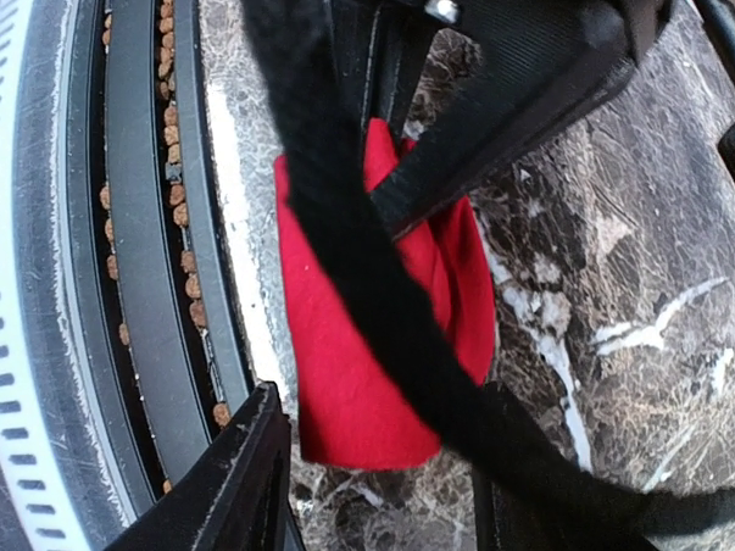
Operator: How far left or right of the fingertips is the red fabric sock at (358, 423)? (Unit: mm)
Robot: 5 millimetres left.
